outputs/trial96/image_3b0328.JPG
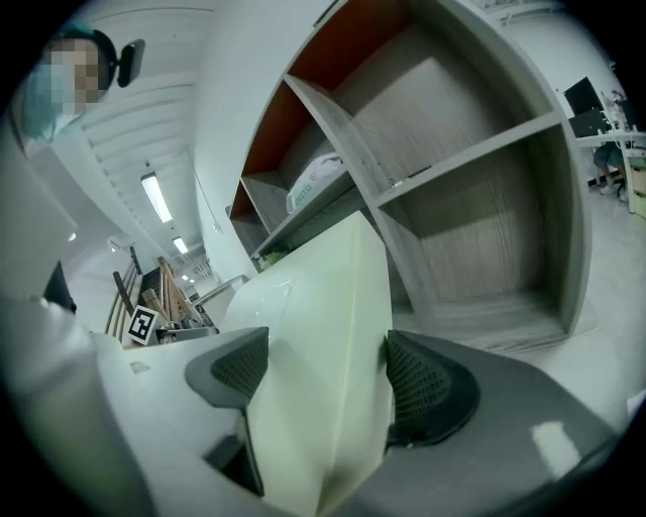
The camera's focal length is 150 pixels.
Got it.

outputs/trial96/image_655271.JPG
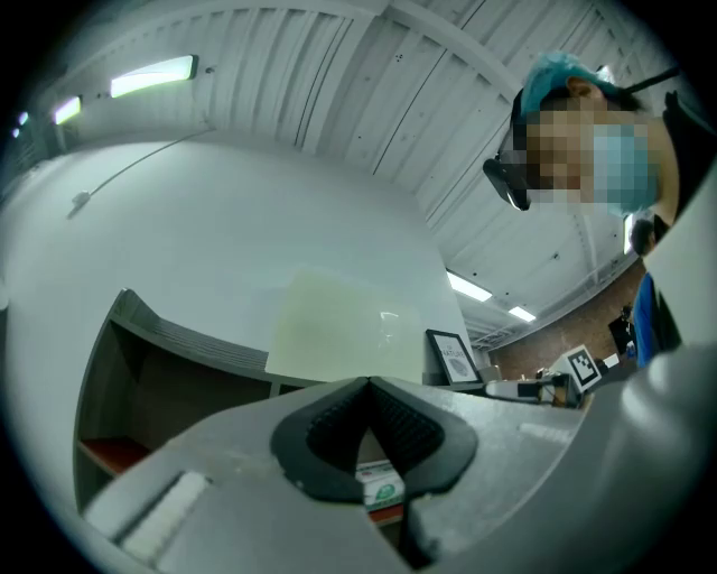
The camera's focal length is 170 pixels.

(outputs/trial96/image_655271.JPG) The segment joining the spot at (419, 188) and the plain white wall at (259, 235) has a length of 1.515 m.
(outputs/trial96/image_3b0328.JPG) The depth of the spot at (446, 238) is 0.254 m.
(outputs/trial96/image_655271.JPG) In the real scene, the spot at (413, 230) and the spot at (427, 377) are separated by 0.821 m, point to point.
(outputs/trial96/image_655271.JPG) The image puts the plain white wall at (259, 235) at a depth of 0.478 m.
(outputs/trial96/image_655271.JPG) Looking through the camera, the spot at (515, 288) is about 2.563 m away.
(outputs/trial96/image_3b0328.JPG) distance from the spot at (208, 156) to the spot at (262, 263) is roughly 1.117 m
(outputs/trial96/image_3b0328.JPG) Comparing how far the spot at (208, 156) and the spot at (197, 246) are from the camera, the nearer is the spot at (208, 156).
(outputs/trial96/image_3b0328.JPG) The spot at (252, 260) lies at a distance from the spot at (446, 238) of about 0.696 m.
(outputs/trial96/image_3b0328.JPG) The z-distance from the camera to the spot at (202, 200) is 1.577 m.
